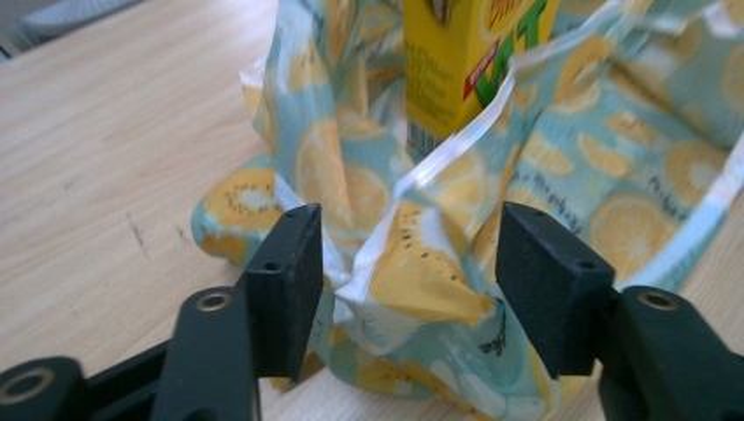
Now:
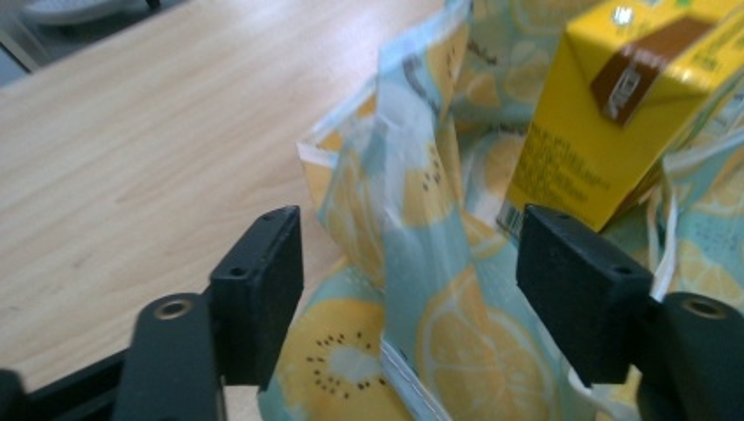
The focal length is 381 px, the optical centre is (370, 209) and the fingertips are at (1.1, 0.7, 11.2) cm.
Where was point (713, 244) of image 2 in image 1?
[554, 133]
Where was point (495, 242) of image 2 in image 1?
[381, 132]
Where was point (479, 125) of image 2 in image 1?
[396, 69]
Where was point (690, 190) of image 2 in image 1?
[538, 91]
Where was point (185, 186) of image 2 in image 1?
[159, 127]
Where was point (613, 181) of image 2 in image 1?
[454, 72]
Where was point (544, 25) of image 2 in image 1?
out of view
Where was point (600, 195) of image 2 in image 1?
[452, 87]
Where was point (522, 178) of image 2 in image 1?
[409, 91]
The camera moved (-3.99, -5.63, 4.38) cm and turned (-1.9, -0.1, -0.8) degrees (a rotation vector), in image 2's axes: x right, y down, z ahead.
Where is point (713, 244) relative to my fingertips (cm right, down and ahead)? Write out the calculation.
Match in image 1: (554, 133)
Lens distortion: small
Without the rotation = (554, 133) rotated by (1.9, 0.1, 0.8) degrees = (557, 122)
Parallax in x = 557 - 713 = -156 px
Pixels from centre = 557 - 370 = 187 px
Depth = (focal length · move right - pixels from centre · move ahead) / parallax = (381 · (-3.99) - 187 · 4.38) / (-156) = (-1520.19 - 819.06) / (-156) = -2339.25 / (-156) = 15.0 cm
Right of the camera ≈ 13.7 cm
Down from the camera ≈ 1.4 cm
From the fingertips = (right, down, depth) - fingertips = (13.7, 1.4, 15.0) - (1.1, 0.7, 11.2) = (12.6, 0.7, 3.8) cm
Would closing now pinch that exact spot? no
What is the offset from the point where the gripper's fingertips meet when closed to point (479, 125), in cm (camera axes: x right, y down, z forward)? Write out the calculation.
Match in image 1: (396, 69)
Lens distortion: small
Without the rotation = (396, 69) rotated by (1.9, 0.1, 0.8) degrees = (399, 55)
Parallax in x = 399 - 479 = -80 px
Pixels from centre = 399 - 370 = 29 px
Depth = (focal length · move right - pixels from centre · move ahead) / parallax = (381 · (-3.99) - 29 · 4.38) / (-80) = (-1520.19 - 127.02) / (-80) = -1647.21 / (-80) = 20.6 cm
Right of the camera = (x - centre x) · depth / focal length = (479 - 370) · 20.6 / 381 = 5.9 cm
Down from the camera = (y - centre y) · depth / focal length = (125 - 209) · 20.6 / 381 = -4.5 cm
From the fingertips = (right, down, depth) - fingertips = (5.9, -4.5, 20.6) - (1.1, 0.7, 11.2) = (4.8, -5.2, 9.4) cm
Would closing now pinch that exact spot? no
